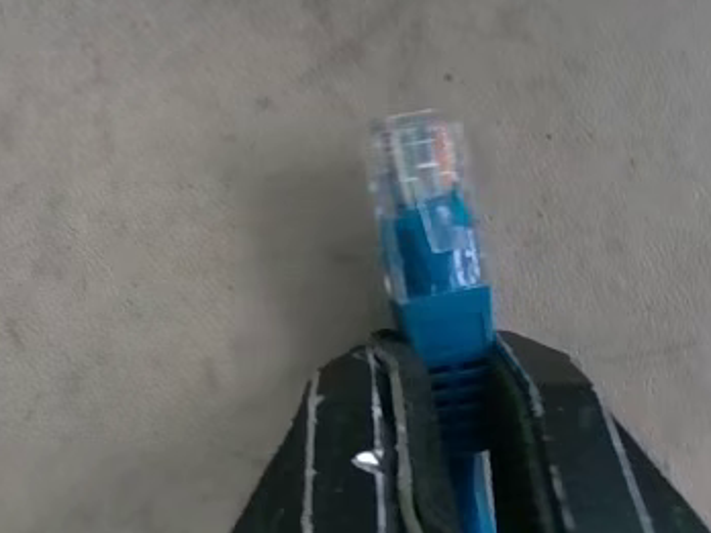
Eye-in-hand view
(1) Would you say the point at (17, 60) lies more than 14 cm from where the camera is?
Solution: no
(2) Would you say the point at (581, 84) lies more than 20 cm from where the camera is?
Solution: no
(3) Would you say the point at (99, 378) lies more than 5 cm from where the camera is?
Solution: yes
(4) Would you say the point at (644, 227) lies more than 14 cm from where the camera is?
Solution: no
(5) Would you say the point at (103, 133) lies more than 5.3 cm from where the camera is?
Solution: yes
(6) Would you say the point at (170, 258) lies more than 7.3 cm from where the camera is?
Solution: yes
